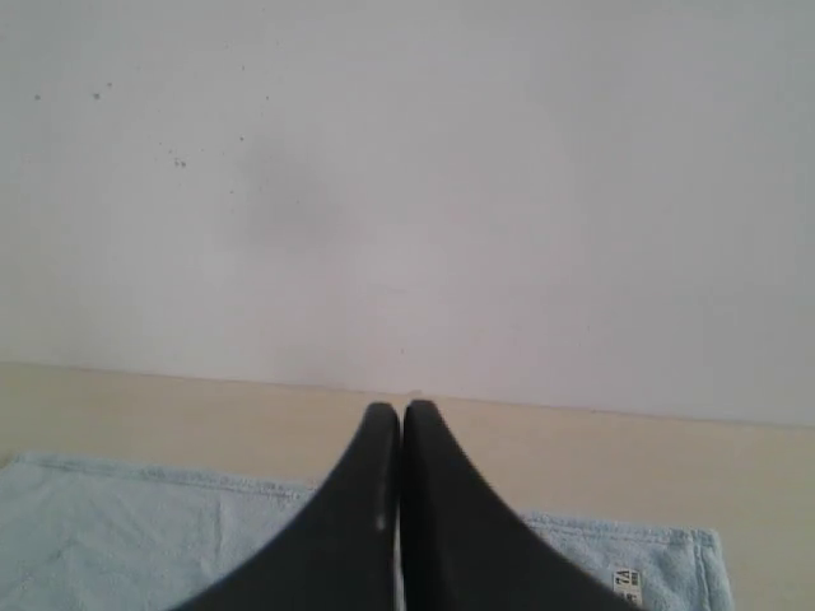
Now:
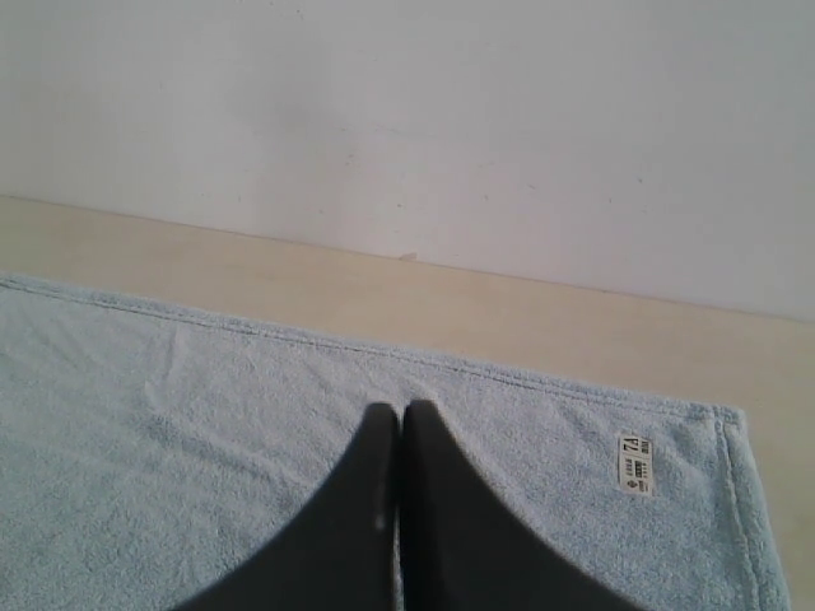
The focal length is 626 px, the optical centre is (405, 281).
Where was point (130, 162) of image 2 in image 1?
[163, 334]
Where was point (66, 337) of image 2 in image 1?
[127, 518]
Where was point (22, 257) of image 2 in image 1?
[77, 436]
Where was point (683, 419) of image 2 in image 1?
[666, 546]
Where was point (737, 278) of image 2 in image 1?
[704, 397]
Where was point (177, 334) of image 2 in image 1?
[222, 503]
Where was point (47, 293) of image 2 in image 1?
[104, 472]
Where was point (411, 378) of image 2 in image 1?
hidden
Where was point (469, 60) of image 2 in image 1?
[449, 238]
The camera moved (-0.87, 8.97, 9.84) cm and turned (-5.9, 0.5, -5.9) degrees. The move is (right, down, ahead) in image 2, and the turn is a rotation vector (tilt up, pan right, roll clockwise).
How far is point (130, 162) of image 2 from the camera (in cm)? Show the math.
Same point in image 1: (163, 334)
Lens distortion: small
Without the rotation = (163, 334) rotated by (5.9, -0.5, 5.9) degrees = (156, 244)
Parallax in y = 244 − 162 = 82 px
Pixels from centre = 244 − 281 = -37 px
Depth = (focal length × move down − pixels from centre × move ahead) / parallax = (626 × 8.97 − (-37) × 9.84) / 82 = (5615.22 − (-364.08)) / 82 = 5979.3 / 82 = 72.9 cm
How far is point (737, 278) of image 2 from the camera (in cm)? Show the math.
Same point in image 1: (704, 397)
Lens distortion: small
Without the rotation = (704, 397) rotated by (5.9, -0.5, 5.9) degrees = (683, 360)
Parallax in y = 360 − 278 = 82 px
Pixels from centre = 360 − 281 = 79 px
Depth = (focal length × move down − pixels from centre × move ahead) / parallax = (626 × 8.97 − 79 × 9.84) / 82 = (5615.22 − 777.36) / 82 = 4837.86 / 82 = 59.0 cm
